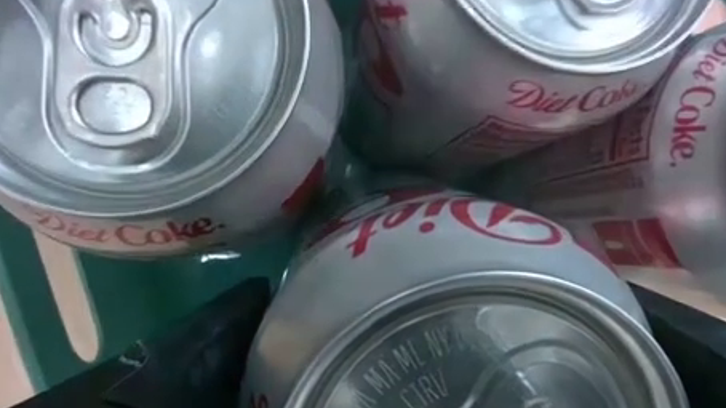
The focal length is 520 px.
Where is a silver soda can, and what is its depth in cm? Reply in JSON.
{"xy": [462, 381], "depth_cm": 6.9}
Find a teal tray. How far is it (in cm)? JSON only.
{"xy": [143, 292], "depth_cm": 17.6}
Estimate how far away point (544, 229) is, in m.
0.08
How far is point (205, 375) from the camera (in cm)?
7.4
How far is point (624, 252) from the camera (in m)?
0.11
